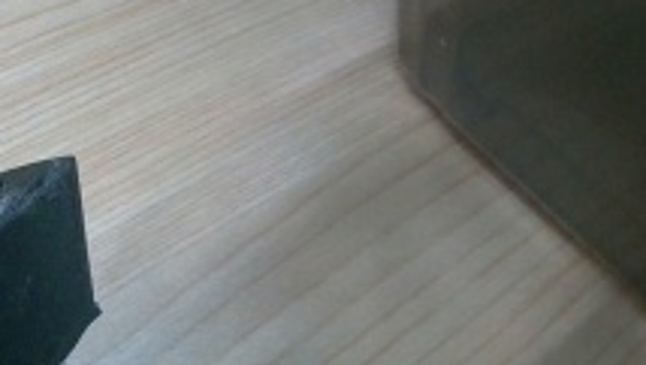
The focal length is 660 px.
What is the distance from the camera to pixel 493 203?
0.494ft

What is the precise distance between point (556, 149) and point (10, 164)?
0.129m

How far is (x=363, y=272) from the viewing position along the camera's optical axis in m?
0.141

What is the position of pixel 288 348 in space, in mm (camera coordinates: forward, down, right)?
(132, 33, -7)

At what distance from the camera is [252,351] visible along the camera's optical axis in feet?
0.433

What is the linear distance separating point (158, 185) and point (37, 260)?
72 millimetres

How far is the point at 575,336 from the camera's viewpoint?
5.27 inches

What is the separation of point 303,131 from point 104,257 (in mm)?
54

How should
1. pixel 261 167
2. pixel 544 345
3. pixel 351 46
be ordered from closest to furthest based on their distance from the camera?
pixel 544 345 → pixel 261 167 → pixel 351 46

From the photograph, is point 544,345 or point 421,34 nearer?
point 544,345

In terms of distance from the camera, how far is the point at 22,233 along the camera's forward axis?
0.077 metres

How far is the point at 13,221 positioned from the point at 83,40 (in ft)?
0.370

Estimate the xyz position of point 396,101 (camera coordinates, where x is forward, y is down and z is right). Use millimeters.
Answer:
(167, -21, 19)

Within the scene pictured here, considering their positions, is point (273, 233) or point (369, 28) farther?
point (369, 28)

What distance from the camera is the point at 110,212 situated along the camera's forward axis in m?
0.148

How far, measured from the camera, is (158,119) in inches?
6.38

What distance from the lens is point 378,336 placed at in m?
0.134

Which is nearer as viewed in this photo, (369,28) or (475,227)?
(475,227)

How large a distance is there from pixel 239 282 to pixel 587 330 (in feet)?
0.240

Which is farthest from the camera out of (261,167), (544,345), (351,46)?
(351,46)

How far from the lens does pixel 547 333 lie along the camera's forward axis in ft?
0.441

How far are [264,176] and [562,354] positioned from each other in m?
0.075

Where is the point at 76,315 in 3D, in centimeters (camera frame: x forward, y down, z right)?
(8.9, 1.8, -3.3)
